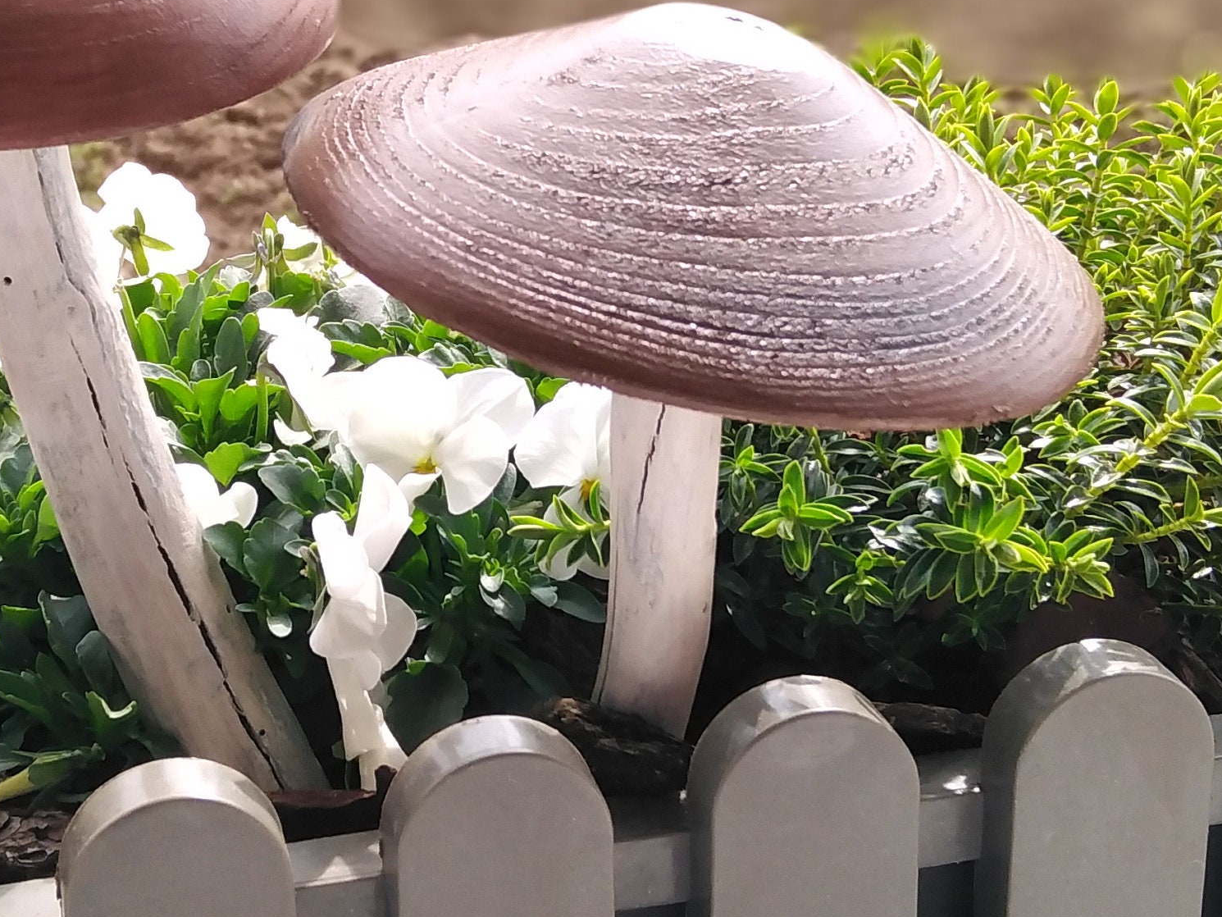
[request] From where this photo was taken, how far away is the mushroom cap near column 696, row 226?
[reply] approx. 43.4 cm
[request] From this vantage point, how far off is the smaller wooden mushroom near column 5, row 61?
[reply] approx. 42.2 cm
[request] Can you estimate how far the white flower near column 364, row 618 is from the mushroom cap near column 696, row 226?
[reply] approx. 9.4 cm
[request] distance pixel column 111, row 29 and the smaller wooden mushroom near column 5, row 61
[reply] approx. 1.7 cm
[request] Guess how far the white flower near column 364, row 618 is from the lens.
[reply] approx. 48.2 cm
[request] What's the camera's distance to pixel column 748, row 846?
[reply] approx. 47.0 cm
[request] How far away from the viewer does pixel column 1002, row 828 sit?
[reply] approx. 48.2 cm
